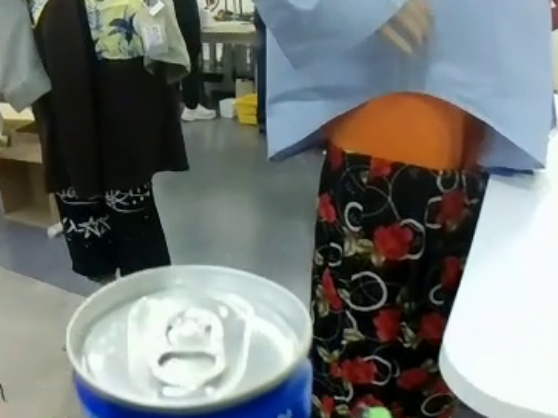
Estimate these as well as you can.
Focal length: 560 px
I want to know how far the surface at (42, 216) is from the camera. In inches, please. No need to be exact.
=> 97 in
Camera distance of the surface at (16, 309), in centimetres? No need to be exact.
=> 184 cm
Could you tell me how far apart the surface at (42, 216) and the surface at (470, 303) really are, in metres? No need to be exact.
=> 2.45 m
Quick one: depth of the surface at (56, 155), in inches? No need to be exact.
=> 54 in
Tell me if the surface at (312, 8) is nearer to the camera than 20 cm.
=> No
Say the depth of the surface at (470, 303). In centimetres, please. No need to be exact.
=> 36 cm
